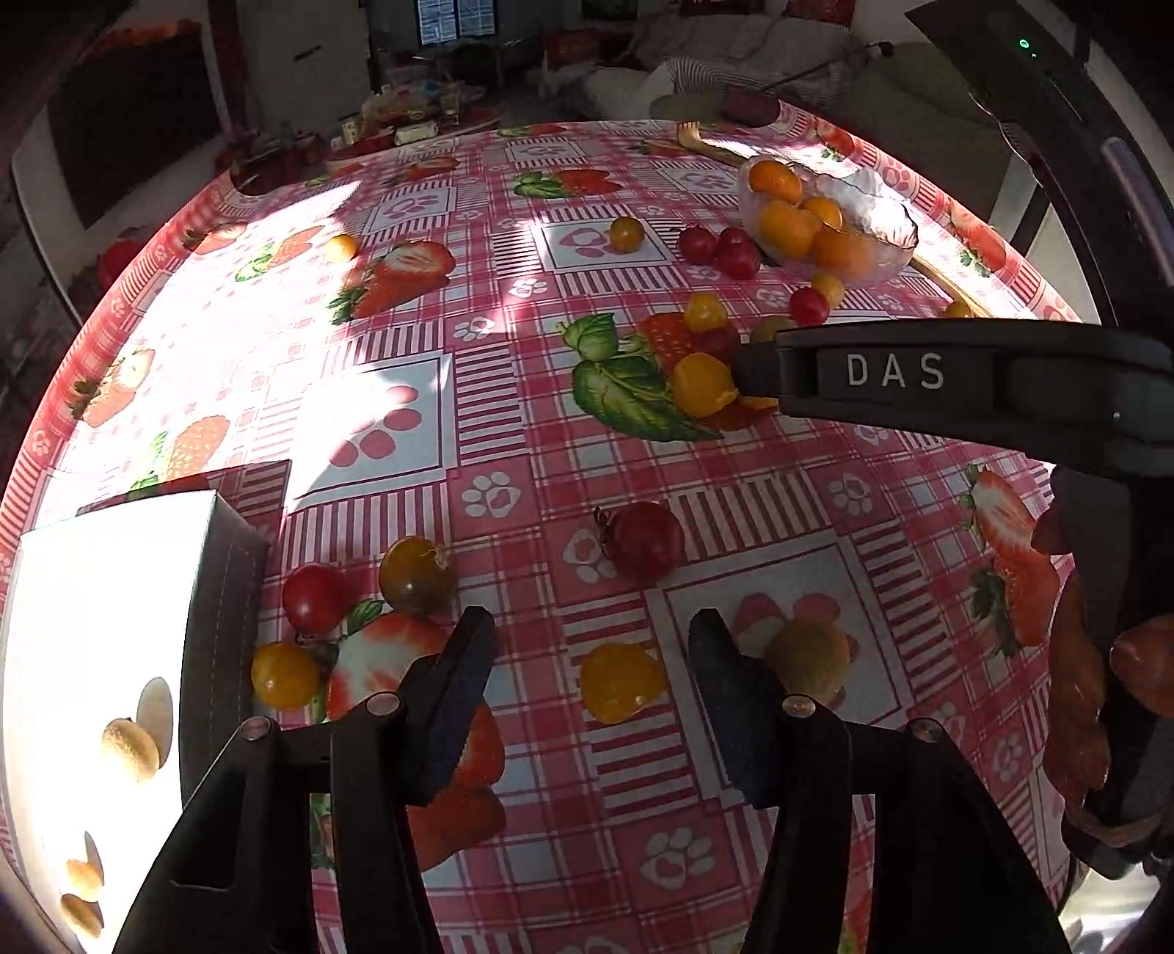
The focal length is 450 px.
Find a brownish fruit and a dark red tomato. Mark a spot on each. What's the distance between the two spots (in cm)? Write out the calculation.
Brownish fruit: at (808, 657), depth ≈ 10.2 cm
Dark red tomato: at (646, 539), depth ≈ 12.1 cm
Gap across the image ≈ 5.1 cm
Depth gap = 12.1 - 10.2 = 1.9 cm
Straight-line distance = sqrt(gap across the image^2 + depth gap^2) = sqrt(5.1^2 + 1.9^2) = 5.4 cm
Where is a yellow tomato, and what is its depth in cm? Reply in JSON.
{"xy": [621, 679], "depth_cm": 10.4}
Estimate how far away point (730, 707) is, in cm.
7.5
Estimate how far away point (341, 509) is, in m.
0.145
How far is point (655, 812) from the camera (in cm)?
9.9
